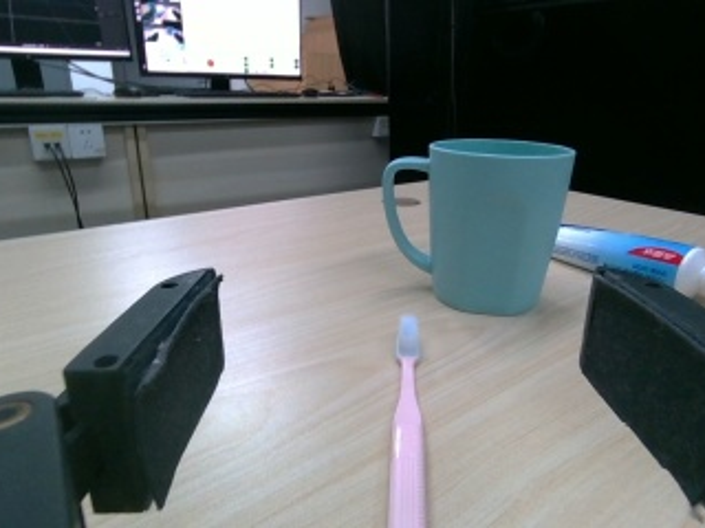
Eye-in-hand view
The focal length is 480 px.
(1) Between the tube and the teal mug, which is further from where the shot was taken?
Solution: The tube is the farther one.
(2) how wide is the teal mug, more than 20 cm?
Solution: no
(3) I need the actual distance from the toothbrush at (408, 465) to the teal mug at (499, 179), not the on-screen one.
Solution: I get 16.0 cm.
